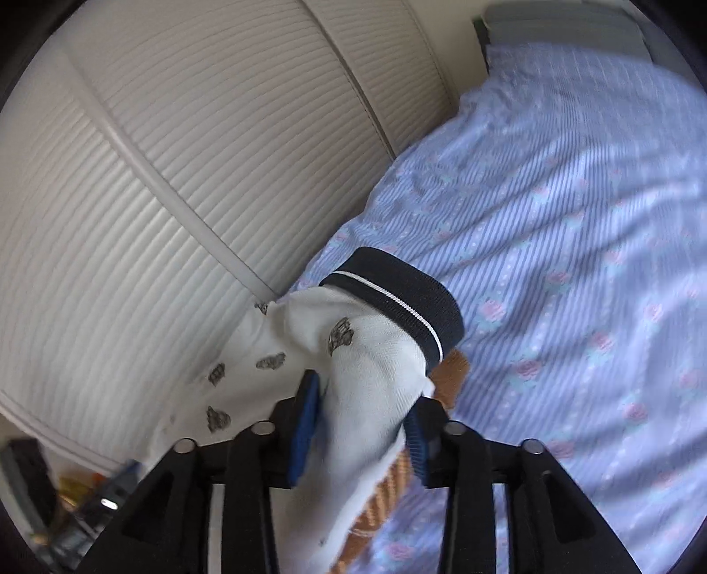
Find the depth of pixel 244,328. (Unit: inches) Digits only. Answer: 7.7
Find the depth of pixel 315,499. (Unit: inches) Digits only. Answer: 3.5
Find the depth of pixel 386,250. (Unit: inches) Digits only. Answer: 12.9
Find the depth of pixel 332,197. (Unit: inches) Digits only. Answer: 40.0
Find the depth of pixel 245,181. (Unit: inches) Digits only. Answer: 29.6
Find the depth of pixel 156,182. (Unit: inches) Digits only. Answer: 21.1
